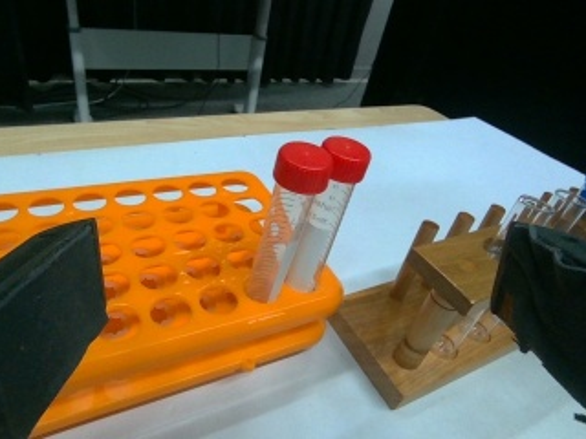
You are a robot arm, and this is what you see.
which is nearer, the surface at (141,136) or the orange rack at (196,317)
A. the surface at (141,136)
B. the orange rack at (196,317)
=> B
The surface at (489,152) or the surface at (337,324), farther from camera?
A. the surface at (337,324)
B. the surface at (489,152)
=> B
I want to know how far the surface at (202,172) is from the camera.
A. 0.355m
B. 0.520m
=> A
